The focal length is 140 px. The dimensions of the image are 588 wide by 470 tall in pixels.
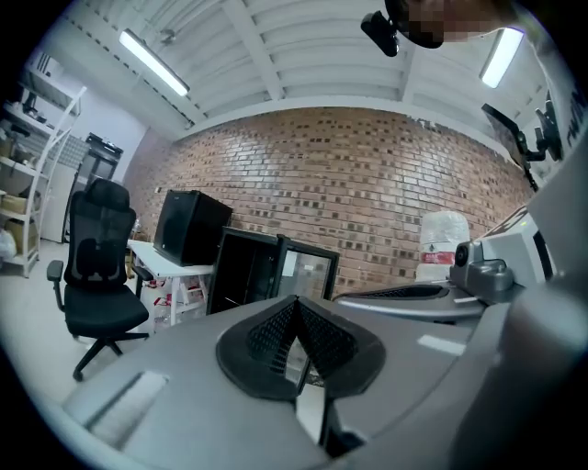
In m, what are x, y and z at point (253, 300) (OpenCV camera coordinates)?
(-0.298, 0.487, 0.896)

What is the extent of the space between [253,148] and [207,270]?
3.889ft

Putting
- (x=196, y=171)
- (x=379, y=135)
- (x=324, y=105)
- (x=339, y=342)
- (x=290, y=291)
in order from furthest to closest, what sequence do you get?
(x=196, y=171), (x=324, y=105), (x=379, y=135), (x=290, y=291), (x=339, y=342)

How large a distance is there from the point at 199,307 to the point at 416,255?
152.3 centimetres

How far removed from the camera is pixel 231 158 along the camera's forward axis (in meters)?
1.288

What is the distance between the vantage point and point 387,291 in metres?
0.108

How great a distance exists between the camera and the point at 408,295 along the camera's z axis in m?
0.100

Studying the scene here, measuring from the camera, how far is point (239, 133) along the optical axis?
1.346 metres

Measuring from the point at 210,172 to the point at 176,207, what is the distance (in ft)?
2.551

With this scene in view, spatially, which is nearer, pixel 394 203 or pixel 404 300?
pixel 404 300

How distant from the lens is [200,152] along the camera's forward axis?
149.1 centimetres

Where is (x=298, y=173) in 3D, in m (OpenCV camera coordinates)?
(0.021, -0.461, 1.052)

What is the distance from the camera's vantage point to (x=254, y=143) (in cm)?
124.4

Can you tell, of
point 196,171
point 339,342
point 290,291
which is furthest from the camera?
point 196,171

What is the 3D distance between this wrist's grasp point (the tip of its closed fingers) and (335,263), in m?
0.665

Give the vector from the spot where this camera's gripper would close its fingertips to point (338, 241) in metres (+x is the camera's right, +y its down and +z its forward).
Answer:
(0.276, 0.013, 0.779)

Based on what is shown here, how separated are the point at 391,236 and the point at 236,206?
4.037 feet

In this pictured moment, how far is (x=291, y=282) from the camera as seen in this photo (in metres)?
0.597

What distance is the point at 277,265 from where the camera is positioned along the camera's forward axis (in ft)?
1.726

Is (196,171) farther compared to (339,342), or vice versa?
(196,171)

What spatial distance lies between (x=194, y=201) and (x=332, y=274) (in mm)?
925

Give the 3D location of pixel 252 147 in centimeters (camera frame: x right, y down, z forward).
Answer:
(-43.7, -85.7, 124.0)

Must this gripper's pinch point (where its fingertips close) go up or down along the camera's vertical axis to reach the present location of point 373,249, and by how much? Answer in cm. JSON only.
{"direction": "down", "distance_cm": 6.0}

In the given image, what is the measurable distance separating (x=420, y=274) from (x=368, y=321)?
74.8 centimetres

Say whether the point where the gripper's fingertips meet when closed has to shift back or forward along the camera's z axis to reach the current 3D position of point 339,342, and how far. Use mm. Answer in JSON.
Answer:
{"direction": "back", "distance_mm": 44}

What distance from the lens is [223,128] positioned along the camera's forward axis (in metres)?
1.463
